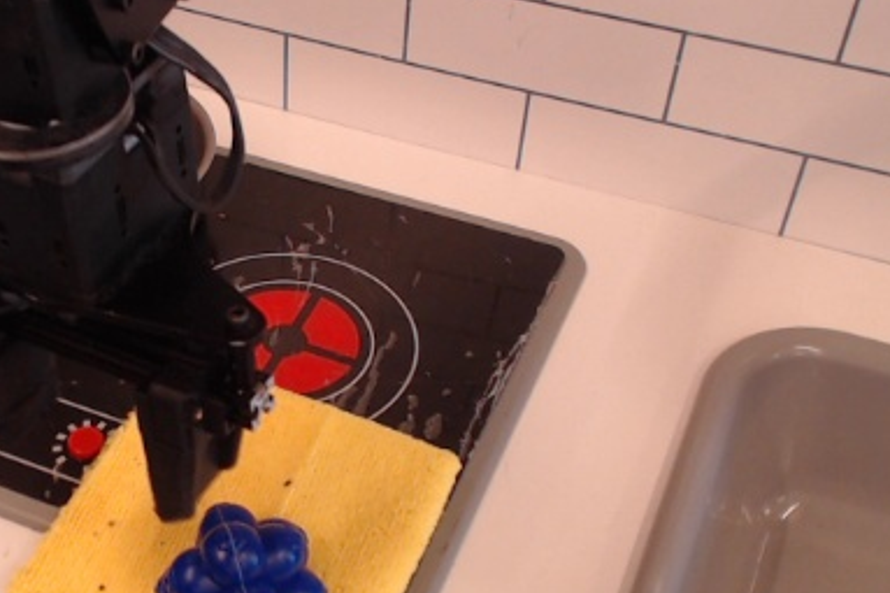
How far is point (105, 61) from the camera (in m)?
0.282
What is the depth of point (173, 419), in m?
0.319
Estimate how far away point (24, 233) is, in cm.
30.9
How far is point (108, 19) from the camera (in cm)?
27.1
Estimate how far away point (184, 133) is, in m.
0.325
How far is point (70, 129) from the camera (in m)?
0.284
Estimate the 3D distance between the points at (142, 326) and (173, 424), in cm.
2.4
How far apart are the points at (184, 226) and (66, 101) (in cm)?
6.0
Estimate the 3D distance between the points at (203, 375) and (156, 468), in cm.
3.3
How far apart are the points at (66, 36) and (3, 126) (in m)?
0.026
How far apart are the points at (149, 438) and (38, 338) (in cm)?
4.1
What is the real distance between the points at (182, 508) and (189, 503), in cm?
0.3
